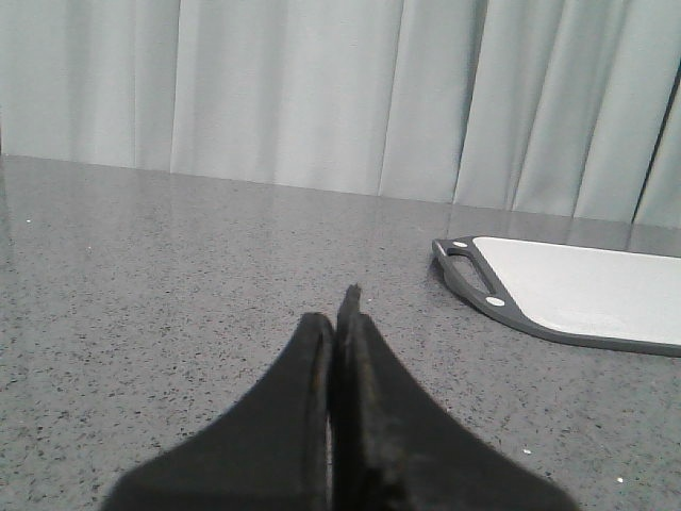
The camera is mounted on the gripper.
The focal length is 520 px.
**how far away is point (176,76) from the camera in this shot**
It's about 73.8 cm away.

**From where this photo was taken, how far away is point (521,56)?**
It's roughly 73.1 cm from the lens.

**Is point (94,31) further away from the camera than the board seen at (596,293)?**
Yes

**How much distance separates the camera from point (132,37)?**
The camera is 72.1 cm from point (132,37).

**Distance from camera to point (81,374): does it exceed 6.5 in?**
Yes

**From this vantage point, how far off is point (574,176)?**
The depth is 80.1 cm.

